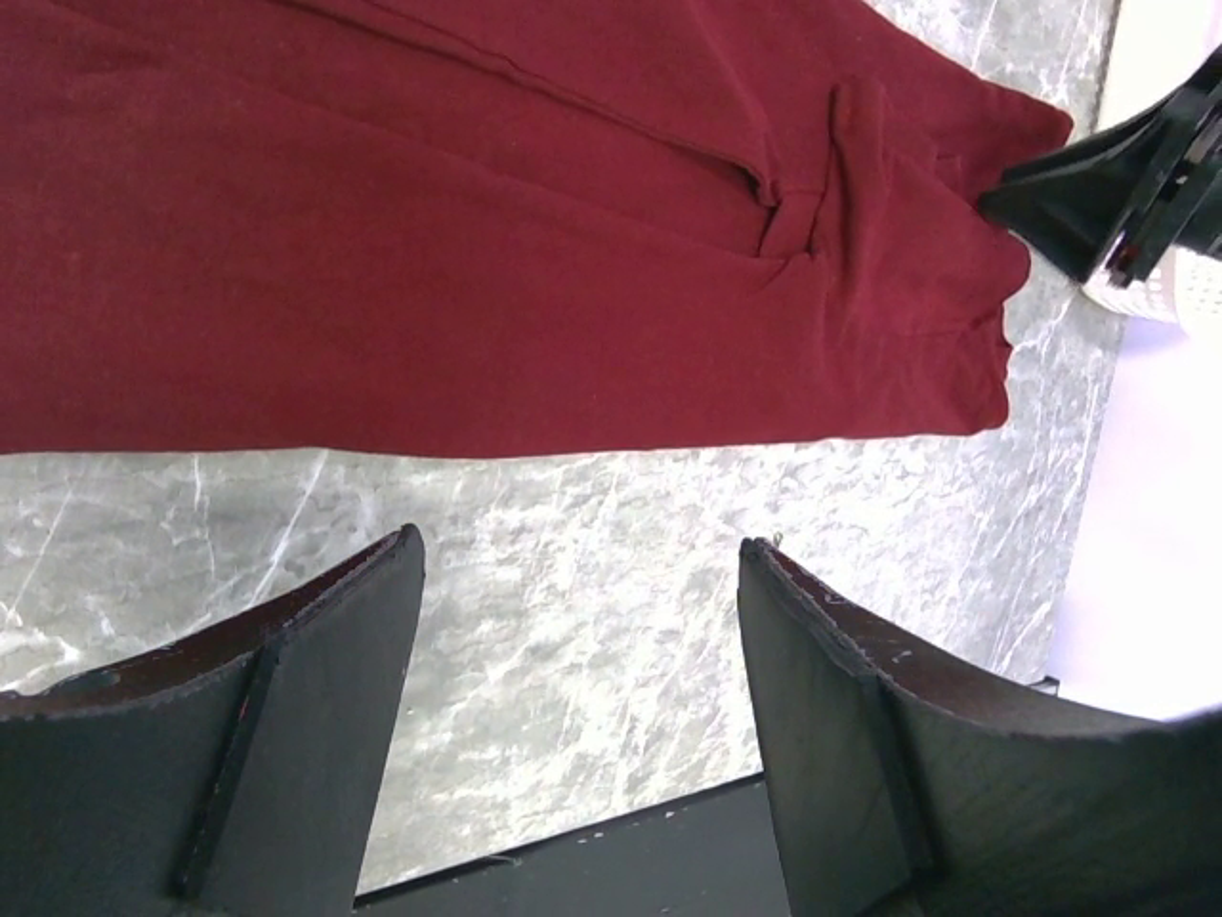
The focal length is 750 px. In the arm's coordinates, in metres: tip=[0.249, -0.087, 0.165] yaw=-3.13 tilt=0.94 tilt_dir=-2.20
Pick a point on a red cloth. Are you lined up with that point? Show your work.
Red cloth: pixel (417, 228)
Going straight down, the gripper lands at: (325, 453)
Offset right in the image ≈ 0.037 m
Offset up in the image ≈ 0.080 m
Image right, in the arm's axes = (cos(yaw), sin(yaw)) = (cos(-3.13), sin(-3.13)) = (-1.000, -0.012)
Image up, in the arm's axes = (-sin(yaw), cos(yaw)) = (0.012, -1.000)
Move = offset right × image right + offset up × image up = 0.037 × (-1.000, -0.012) + 0.080 × (0.012, -1.000) = (-0.036, -0.080) m
New position = tip + move = (0.249, -0.087) + (-0.036, -0.080) = (0.213, -0.167) m
Distance to move = √((-0.036)² + (-0.080)²) = 0.088 m
Lined up (within 0.02 m)? 0.088 ≥ 0.02, so no
